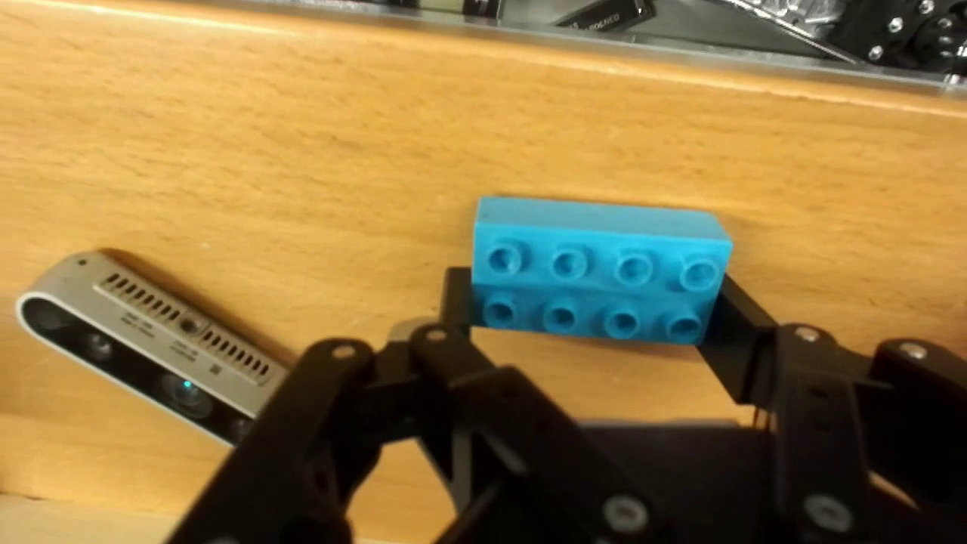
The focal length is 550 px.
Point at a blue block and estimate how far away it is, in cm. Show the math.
Position in the image: (600, 268)
Edges: (472, 261), (722, 280)
Size in pixels = √((722 - 472)² + (280 - 261)²) = 251 px
True size ≈ 6.6 cm
Depth = focal length · true size / size in pixels = 550 · 6.6 / 251 = 14.5 cm
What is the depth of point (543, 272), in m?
0.15
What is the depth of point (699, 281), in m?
0.15
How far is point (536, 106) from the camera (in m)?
0.16
